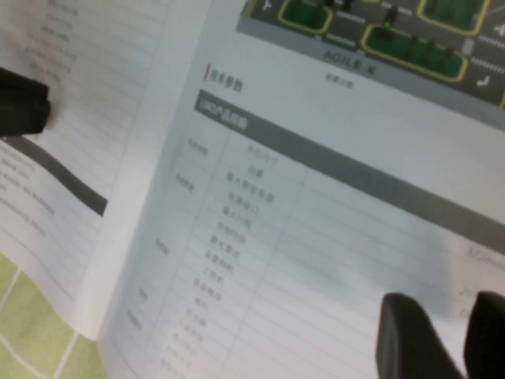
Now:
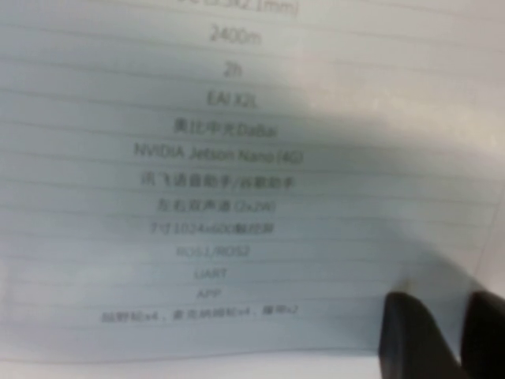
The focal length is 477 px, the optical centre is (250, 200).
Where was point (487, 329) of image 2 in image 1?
on the gripper
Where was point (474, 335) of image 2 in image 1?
on the gripper
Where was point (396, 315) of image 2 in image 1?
on the gripper
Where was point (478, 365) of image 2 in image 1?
on the gripper
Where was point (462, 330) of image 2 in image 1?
on the gripper
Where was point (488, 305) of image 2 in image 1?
on the gripper
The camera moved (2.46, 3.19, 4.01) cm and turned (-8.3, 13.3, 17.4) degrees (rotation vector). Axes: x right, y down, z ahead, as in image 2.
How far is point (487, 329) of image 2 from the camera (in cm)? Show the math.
Same point in image 1: it moves with the camera, so can't triangulate
Depth ≈ 10.5 cm
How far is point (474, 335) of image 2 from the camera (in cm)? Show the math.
Same point in image 1: it moves with the camera, so can't triangulate
Depth ≈ 11.1 cm
